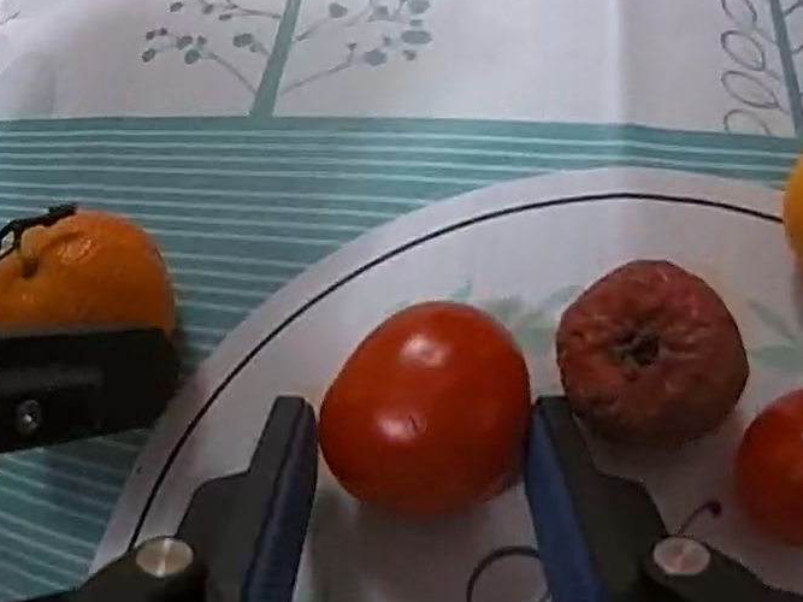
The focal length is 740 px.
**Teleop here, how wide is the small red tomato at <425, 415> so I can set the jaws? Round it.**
3 centimeters.

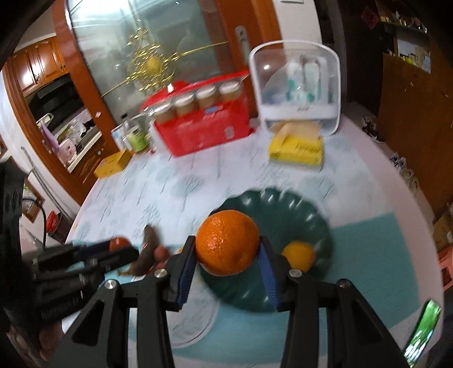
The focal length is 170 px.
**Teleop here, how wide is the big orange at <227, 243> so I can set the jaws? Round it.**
4 centimeters.

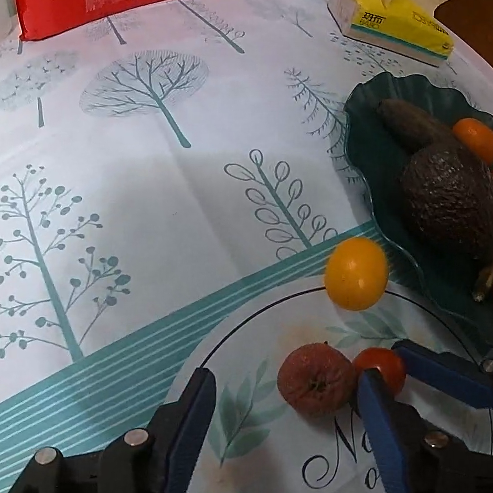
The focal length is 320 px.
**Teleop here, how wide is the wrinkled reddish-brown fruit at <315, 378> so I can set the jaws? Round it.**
3 centimeters.

